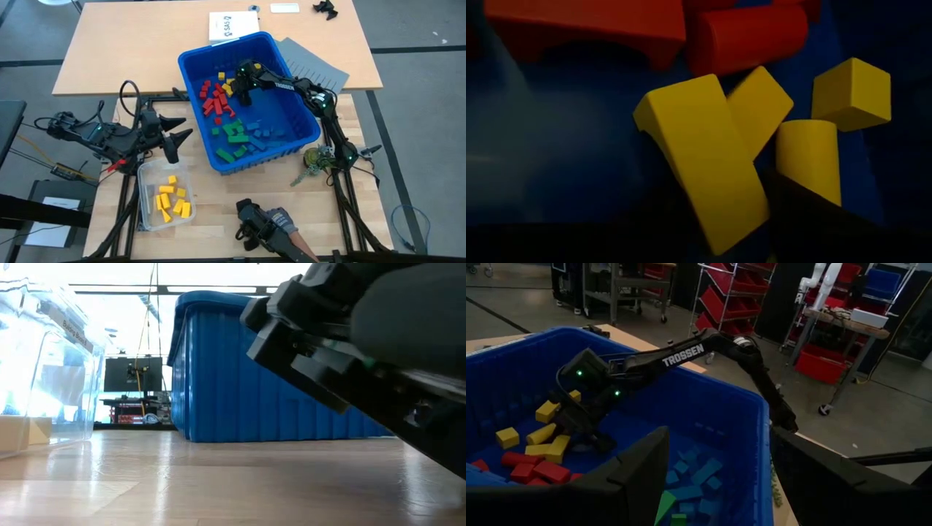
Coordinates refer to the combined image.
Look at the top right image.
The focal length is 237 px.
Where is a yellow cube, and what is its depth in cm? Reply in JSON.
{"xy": [851, 92], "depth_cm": 13.0}
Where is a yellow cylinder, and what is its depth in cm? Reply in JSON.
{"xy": [808, 158], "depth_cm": 11.1}
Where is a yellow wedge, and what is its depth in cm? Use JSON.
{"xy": [699, 153], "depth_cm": 8.5}
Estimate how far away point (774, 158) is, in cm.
13.6
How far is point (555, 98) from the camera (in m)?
0.098
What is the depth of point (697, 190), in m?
0.081
